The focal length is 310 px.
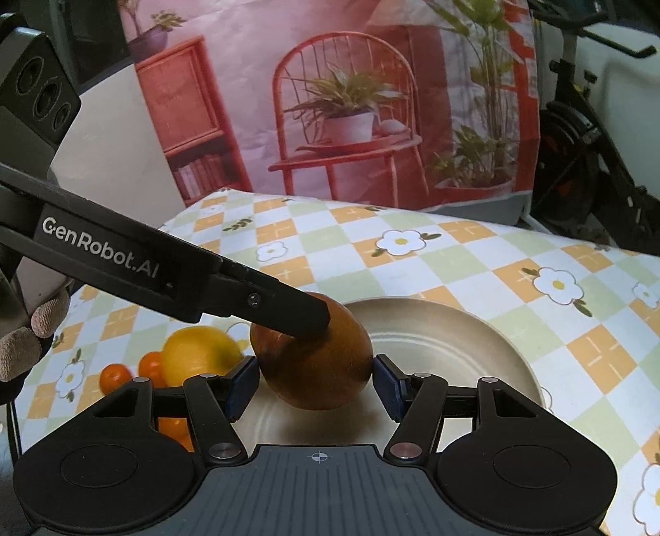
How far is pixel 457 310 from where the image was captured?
0.652 ft

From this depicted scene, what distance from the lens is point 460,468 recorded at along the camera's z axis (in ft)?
0.152

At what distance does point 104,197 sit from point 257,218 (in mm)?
1002

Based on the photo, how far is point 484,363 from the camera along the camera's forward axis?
0.176 metres

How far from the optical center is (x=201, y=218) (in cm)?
51.9

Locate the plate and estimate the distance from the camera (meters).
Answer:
[454, 342], 0.195 meters

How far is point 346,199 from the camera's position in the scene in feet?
2.944

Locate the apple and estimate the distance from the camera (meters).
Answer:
(322, 371), 0.126 meters

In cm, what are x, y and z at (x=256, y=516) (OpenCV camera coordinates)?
(-0.9, 3.6, 3.9)

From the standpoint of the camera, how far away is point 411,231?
34.4 cm

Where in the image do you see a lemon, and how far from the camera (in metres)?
(198, 355), 0.194 metres

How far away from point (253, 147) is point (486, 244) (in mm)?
677

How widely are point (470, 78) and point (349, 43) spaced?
39.0 cm

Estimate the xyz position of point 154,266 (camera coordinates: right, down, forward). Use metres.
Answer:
(-0.040, -0.005, 0.069)

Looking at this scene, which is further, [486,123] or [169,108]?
[486,123]

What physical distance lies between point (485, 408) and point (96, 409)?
0.103m

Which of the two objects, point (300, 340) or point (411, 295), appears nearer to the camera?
point (300, 340)

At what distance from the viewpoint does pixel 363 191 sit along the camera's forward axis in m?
0.886

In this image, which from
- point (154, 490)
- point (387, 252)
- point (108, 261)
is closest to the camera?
point (154, 490)

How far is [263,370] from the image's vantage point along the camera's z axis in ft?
0.454
